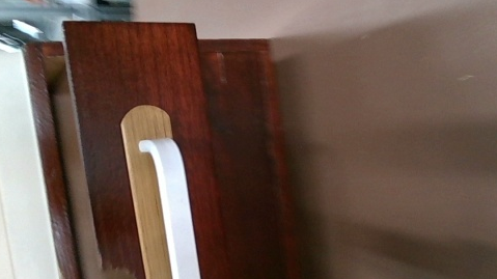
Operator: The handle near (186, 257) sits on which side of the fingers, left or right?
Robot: left
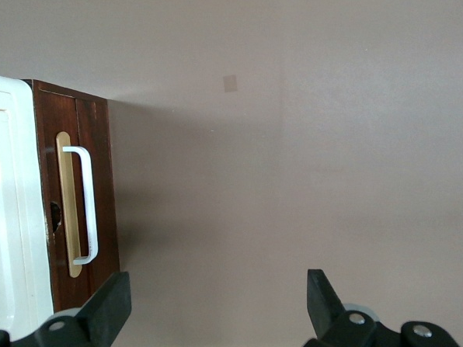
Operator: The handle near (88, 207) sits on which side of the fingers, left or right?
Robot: left
